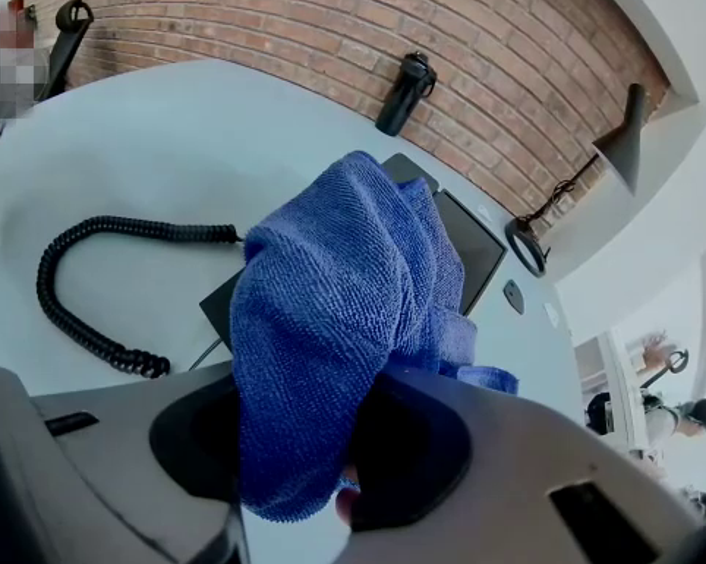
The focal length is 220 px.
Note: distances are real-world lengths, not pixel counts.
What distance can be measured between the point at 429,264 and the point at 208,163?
0.828ft

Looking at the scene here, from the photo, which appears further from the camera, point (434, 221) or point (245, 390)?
point (434, 221)

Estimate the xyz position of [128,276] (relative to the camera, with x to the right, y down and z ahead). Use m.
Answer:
(-0.159, 0.003, 0.111)

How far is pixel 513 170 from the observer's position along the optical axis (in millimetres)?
527

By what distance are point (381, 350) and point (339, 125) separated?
485mm

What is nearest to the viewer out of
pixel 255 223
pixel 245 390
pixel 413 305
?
pixel 245 390

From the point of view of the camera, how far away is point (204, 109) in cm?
24.4

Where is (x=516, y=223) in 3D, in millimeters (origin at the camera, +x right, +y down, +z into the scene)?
(443, -139, 526)

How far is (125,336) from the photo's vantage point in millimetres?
97

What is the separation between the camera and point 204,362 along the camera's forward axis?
0.12 m

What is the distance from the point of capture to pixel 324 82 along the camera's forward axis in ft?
1.50

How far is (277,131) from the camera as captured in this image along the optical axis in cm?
29.1

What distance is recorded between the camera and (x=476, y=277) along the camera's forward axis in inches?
5.92

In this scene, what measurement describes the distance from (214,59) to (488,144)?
87.6 cm

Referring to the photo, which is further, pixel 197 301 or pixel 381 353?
pixel 197 301

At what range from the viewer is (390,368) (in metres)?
0.09

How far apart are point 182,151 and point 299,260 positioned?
9.96 inches

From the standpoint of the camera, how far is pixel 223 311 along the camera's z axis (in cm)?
11.3

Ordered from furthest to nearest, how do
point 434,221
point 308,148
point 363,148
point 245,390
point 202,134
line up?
point 363,148 > point 308,148 > point 202,134 > point 434,221 > point 245,390

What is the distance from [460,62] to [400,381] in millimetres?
666

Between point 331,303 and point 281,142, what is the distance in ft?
1.02

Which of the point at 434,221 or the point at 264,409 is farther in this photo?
the point at 434,221

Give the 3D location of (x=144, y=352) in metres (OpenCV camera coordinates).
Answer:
(-0.118, 0.047, 0.095)
